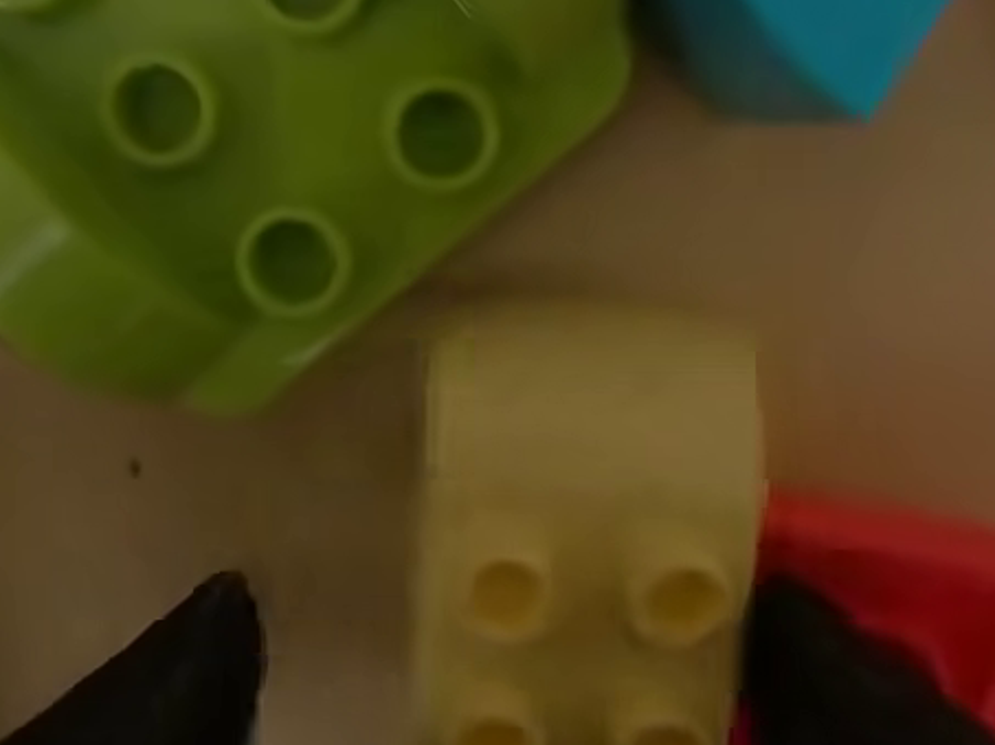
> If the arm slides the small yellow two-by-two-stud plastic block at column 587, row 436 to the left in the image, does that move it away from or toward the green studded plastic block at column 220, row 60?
Toward
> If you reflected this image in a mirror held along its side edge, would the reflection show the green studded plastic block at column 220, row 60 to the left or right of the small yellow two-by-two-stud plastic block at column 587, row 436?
Right
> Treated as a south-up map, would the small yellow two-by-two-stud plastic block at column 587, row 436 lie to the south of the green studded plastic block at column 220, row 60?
No
